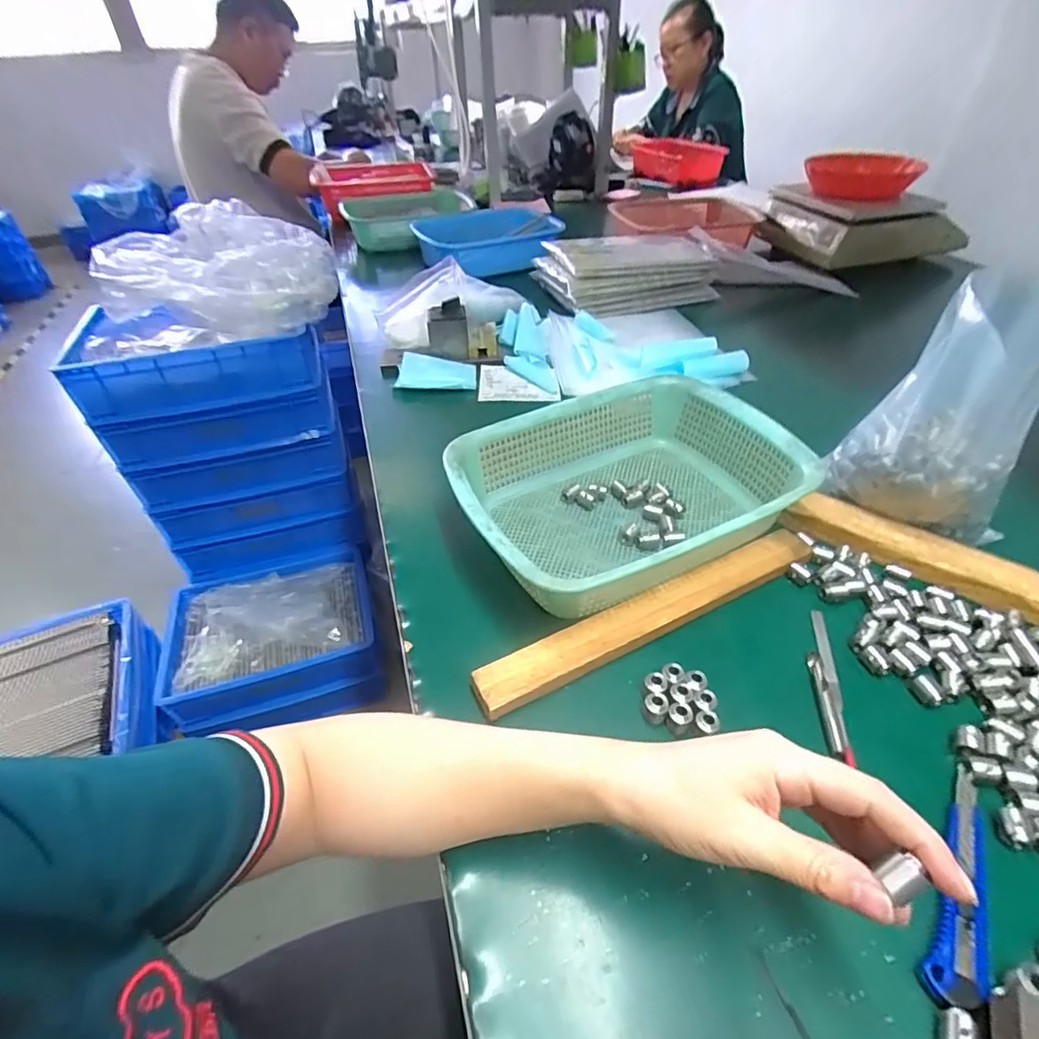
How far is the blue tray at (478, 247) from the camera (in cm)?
113.0
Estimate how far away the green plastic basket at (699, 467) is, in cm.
49.8
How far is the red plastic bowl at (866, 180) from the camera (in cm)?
105.4
